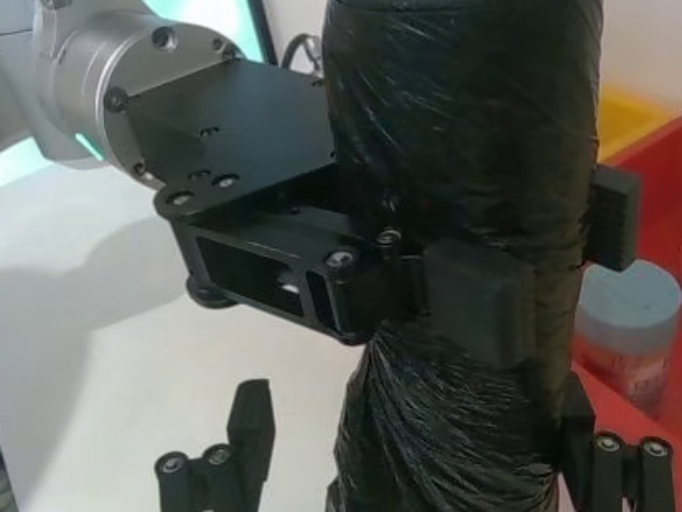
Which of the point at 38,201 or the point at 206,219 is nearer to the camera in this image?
the point at 206,219

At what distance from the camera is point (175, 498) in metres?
0.142

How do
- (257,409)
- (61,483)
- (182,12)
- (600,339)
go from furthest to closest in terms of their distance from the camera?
(182,12)
(61,483)
(600,339)
(257,409)

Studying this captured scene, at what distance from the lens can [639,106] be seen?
1.536ft

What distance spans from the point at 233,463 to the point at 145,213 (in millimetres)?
505

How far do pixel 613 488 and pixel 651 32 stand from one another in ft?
1.403

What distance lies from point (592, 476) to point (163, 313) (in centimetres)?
41.2

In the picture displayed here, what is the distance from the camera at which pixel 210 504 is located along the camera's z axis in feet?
0.477

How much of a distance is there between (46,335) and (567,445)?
46.7cm

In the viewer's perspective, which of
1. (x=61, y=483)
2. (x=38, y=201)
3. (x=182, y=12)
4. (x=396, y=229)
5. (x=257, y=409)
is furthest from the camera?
(x=182, y=12)

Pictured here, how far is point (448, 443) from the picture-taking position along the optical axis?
0.147 metres

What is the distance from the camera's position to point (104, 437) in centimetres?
42.9

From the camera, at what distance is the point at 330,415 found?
0.396m

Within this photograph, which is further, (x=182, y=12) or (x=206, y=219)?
(x=182, y=12)

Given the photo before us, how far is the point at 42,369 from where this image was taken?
49.2 cm

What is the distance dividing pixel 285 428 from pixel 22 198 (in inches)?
17.84

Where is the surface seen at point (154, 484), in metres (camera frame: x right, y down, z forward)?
(-0.111, 0.136, 0.392)

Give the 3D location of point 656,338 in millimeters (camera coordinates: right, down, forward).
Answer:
(145, 38, 289)

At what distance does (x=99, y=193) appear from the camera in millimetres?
664

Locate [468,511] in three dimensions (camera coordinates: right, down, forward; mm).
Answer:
(30, 60, 149)

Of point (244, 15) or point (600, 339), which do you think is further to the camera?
point (244, 15)

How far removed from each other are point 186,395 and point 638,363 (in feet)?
0.930

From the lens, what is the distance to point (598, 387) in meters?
0.279
